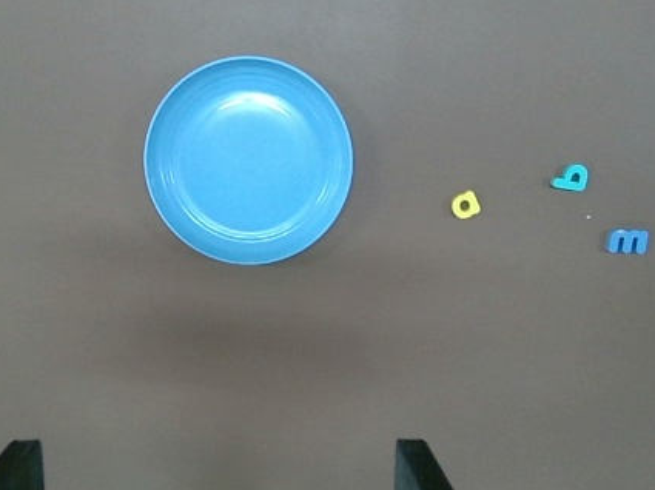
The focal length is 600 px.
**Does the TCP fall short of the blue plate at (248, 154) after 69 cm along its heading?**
no

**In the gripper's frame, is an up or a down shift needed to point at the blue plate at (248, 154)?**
up

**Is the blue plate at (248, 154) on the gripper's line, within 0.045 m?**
no

